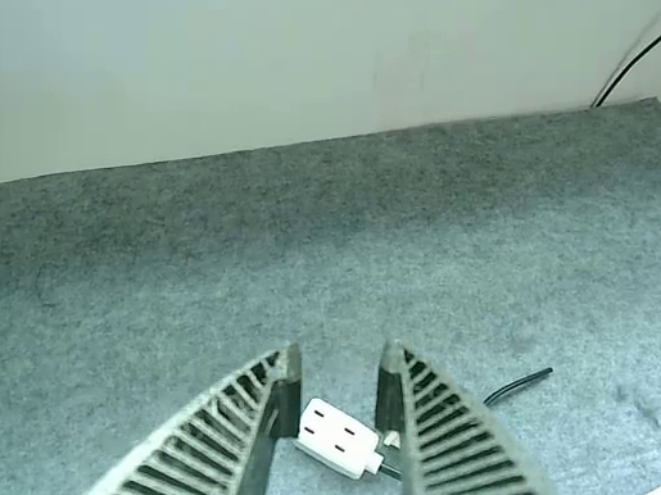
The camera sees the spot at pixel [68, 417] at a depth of 372 millimeters.
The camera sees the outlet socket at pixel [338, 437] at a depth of 352 millimeters.
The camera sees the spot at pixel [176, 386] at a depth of 385 millimeters.
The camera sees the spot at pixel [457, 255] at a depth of 452 millimeters.
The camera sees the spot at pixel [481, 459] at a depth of 92 millimeters.
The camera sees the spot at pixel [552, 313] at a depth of 432 millimeters.
